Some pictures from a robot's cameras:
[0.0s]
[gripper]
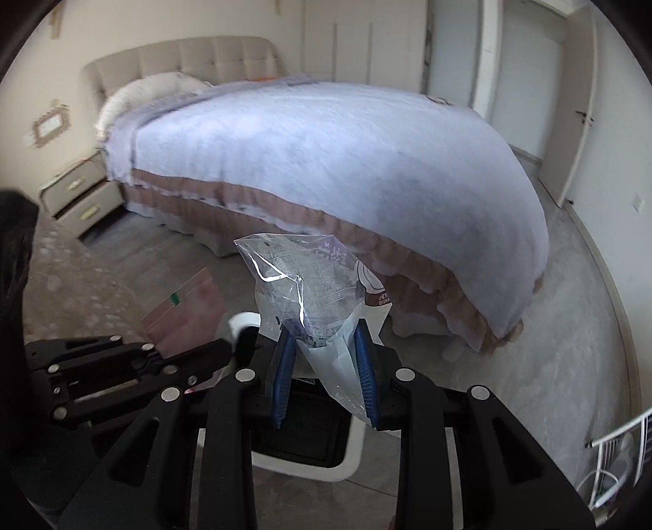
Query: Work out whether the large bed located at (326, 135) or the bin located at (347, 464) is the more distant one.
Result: the large bed
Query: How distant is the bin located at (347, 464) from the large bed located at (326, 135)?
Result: 49.4 centimeters
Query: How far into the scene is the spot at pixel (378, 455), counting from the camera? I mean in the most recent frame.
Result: 40.7 centimeters
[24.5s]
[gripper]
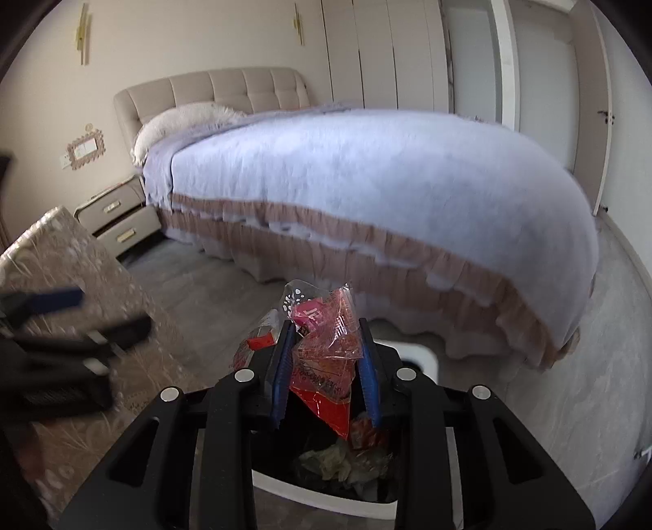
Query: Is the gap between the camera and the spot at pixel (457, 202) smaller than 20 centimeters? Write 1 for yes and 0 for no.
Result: 0
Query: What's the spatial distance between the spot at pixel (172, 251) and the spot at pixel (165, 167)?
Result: 46.1 centimeters
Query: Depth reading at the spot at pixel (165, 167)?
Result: 86.3 centimeters
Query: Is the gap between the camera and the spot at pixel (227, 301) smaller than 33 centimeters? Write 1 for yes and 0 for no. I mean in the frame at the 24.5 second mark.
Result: 0
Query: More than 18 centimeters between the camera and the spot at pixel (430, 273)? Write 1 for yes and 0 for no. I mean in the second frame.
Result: 1
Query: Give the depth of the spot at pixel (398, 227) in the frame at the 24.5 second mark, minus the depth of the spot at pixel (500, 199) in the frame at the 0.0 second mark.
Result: 10.8 centimeters
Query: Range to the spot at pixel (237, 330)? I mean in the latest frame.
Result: 69.8 centimeters
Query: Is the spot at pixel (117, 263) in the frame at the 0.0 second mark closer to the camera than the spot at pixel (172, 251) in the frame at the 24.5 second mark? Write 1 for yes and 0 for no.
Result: 1
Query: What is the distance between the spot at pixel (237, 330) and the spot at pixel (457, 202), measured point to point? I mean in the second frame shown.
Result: 65.1 centimeters
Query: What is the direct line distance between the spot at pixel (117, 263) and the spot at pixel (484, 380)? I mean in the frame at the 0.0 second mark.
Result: 140.6 centimeters
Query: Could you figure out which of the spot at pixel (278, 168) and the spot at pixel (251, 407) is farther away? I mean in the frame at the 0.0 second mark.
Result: the spot at pixel (278, 168)
